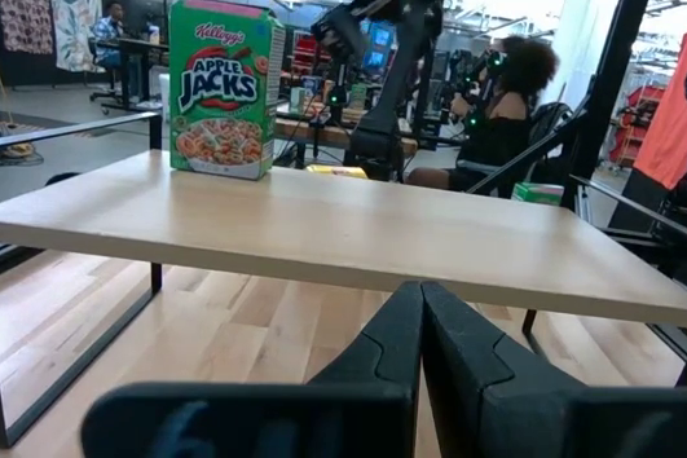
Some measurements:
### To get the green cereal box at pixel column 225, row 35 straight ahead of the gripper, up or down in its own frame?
up

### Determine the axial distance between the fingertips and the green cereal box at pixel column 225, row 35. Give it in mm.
about 187 mm

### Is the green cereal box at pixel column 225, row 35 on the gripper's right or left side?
left

